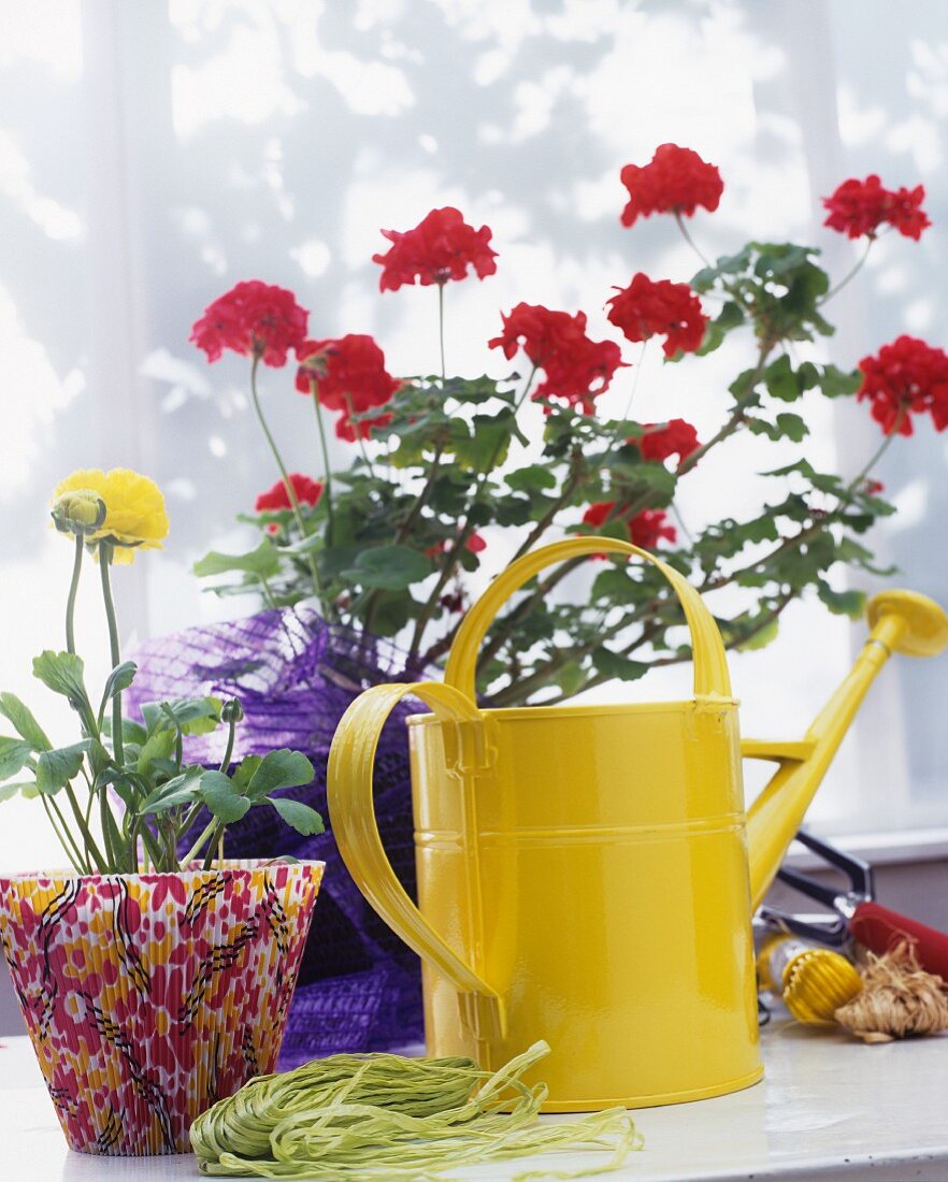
Query: Set the gripper width for the red flower cluster seen at [560, 354]: how wide is it, in metres? Format: JSON
Result: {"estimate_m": 0.078}
Query: Determine whether the yellow metal can body or the purple mesh pot wrapping is closer to the camera. Format: JSON
Result: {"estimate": "yellow metal can body"}
Query: Can you tell me which is farther away, the watering can side handle seen at [369, 838] or the red flower cluster seen at [560, 354]? Format: JSON
Result: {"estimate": "red flower cluster"}
Query: Does a 0.09 m opening suffice to grasp the yellow metal can body across its width? Format: JSON
Result: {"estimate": false}
Query: Let me know the length of the watering can side handle seen at [369, 838]. (Unit: metres) Format: JSON
Result: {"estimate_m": 0.158}
